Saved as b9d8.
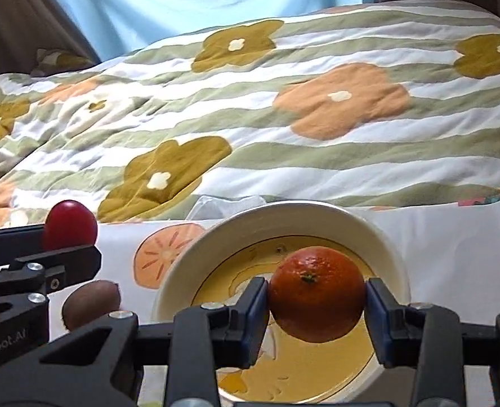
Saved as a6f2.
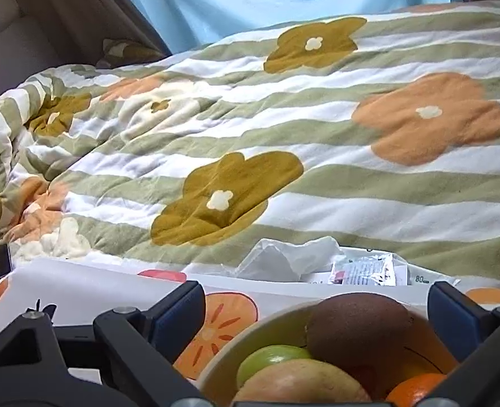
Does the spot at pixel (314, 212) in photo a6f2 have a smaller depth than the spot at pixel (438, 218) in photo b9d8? No.
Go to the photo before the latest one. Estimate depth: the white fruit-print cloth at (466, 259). 0.318 metres.
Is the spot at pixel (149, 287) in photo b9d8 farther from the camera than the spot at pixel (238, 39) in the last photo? No.
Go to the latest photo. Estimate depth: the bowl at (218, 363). 0.279 metres.
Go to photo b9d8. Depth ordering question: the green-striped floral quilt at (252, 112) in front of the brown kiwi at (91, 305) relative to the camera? No.
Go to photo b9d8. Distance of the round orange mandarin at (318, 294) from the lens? 0.124 metres.
